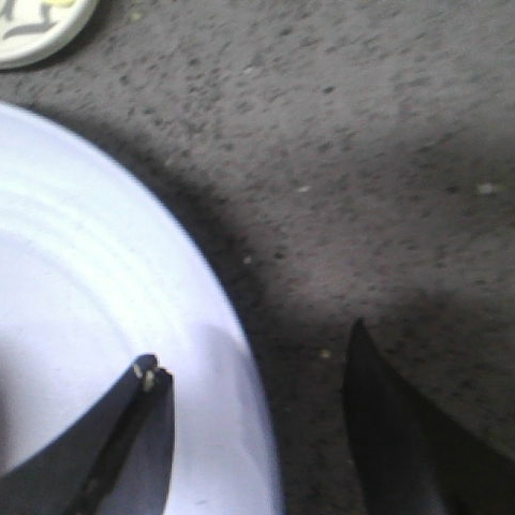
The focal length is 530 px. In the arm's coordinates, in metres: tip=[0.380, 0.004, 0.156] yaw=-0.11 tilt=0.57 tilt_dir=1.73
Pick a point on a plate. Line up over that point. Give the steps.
Plate: pixel (50, 273)
Going straight down, the gripper lands at: (263, 387)
Error right in the picture: about -0.071 m
Error up in the picture: about 0.033 m
Picture right, in the arm's axes = (cos(yaw), sin(yaw)) = (cos(-0.11), sin(-0.11)) = (0.994, -0.110)
Picture up, in the arm's axes = (-sin(yaw), cos(yaw)) = (0.110, 0.994)
Move = error right * picture right + error up * picture up = -0.071 * (0.994, -0.110) + 0.033 * (0.110, 0.994) = (-0.067, 0.041) m
New position = tip + move = (0.380, 0.004) + (-0.067, 0.041) = (0.313, 0.045) m
Distance to move = sqrt((-0.067)^2 + 0.041^2) = 0.079 m
Lined up already (within 0.02 m)? 0.079 >= 0.02, so no
